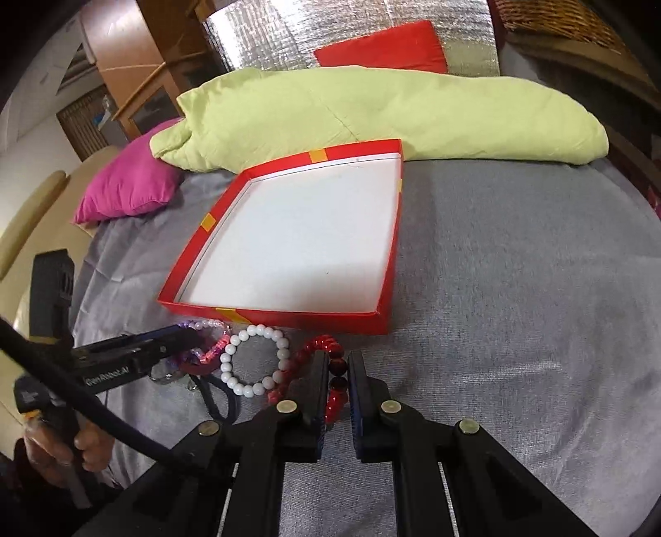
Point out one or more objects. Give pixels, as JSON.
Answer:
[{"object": "red bracelet", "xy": [337, 386]}, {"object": "red cushion", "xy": [384, 46]}]

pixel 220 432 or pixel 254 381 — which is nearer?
pixel 220 432

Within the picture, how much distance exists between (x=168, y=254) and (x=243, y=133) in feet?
0.77

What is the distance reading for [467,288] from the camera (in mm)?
172

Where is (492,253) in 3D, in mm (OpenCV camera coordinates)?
(133, -32, 182)

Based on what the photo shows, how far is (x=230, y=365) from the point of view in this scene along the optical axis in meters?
0.19

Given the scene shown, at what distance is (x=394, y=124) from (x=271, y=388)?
1.105 feet

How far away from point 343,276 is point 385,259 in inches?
1.46

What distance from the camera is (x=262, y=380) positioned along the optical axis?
0.560 feet

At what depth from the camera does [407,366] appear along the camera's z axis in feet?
0.50

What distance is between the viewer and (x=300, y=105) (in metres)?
0.29

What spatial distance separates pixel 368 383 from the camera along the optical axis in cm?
9.3

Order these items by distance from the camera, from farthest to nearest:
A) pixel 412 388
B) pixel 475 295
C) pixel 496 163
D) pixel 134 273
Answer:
pixel 134 273
pixel 496 163
pixel 475 295
pixel 412 388

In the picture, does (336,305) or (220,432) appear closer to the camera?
(220,432)

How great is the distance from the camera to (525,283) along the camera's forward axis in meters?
0.16

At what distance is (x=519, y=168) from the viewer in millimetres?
238

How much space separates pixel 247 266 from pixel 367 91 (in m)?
0.28

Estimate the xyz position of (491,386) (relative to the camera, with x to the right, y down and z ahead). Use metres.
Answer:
(0.097, 0.058, 0.127)
